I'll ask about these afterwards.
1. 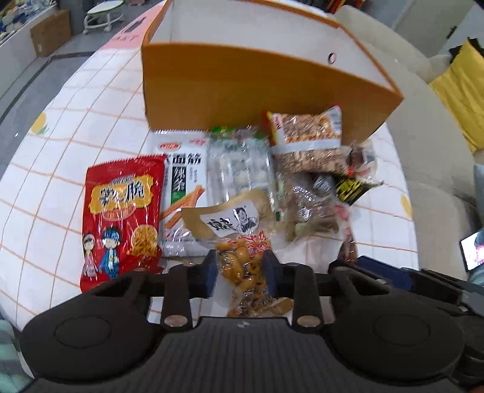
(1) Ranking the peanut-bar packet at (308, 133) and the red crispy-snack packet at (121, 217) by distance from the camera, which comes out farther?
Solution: the peanut-bar packet
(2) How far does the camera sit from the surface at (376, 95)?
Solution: 203 millimetres
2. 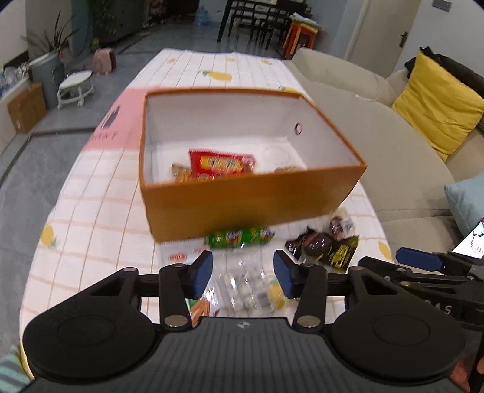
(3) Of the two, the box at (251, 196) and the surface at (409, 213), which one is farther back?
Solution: the surface at (409, 213)
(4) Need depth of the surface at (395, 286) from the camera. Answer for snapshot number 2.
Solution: 71 millimetres
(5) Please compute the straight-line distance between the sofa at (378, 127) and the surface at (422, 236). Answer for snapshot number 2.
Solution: 443 millimetres
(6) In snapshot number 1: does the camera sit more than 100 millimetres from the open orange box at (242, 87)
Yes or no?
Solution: yes
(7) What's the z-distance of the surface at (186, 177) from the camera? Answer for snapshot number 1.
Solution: 211 millimetres
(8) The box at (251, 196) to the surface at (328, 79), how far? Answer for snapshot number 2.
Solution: 919 millimetres
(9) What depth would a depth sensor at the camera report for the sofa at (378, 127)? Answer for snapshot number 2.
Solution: 661 millimetres
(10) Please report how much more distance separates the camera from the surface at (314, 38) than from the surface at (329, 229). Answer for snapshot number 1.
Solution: 97 millimetres
